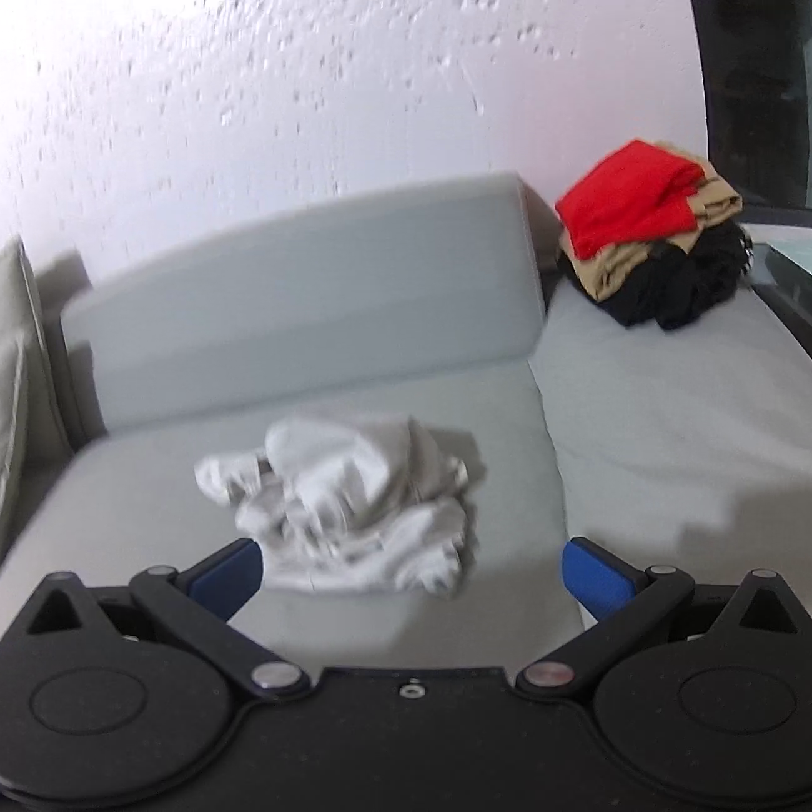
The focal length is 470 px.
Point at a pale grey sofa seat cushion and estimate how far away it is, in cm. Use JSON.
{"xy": [125, 508], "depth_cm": 56.9}
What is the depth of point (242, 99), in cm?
56.6
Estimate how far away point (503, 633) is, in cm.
33.7
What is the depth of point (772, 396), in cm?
36.3
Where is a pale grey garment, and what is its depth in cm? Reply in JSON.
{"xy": [348, 503], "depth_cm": 38.5}
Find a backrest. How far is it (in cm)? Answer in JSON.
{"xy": [417, 280], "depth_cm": 62.6}
